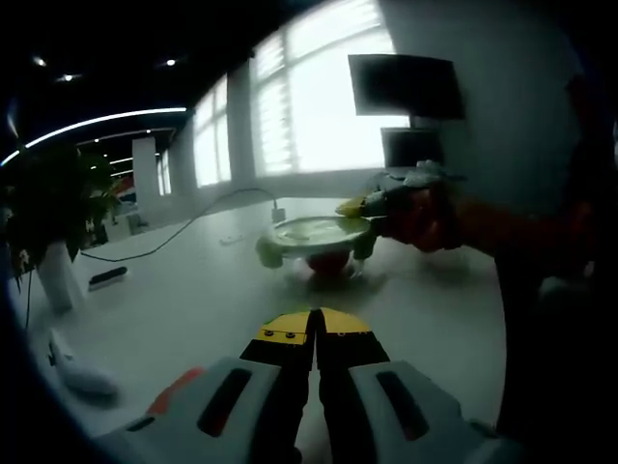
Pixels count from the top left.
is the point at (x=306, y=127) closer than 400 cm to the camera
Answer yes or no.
yes
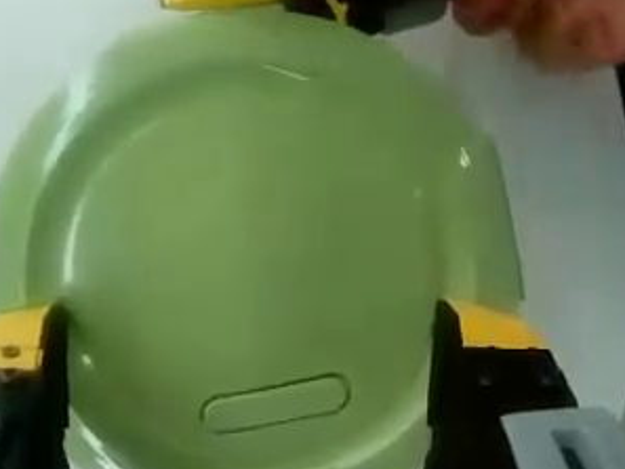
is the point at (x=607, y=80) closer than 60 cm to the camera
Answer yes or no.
yes
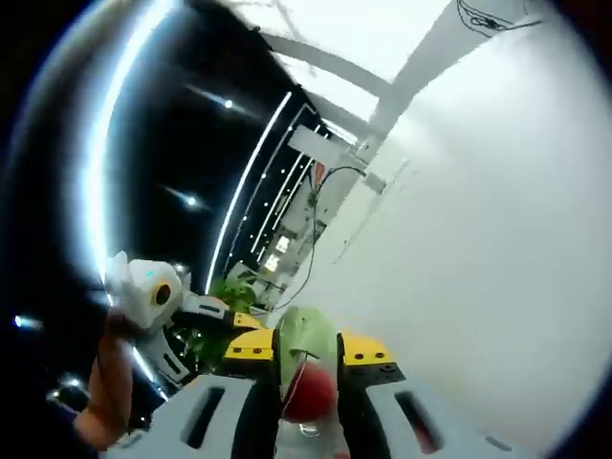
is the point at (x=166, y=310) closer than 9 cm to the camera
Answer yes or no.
no
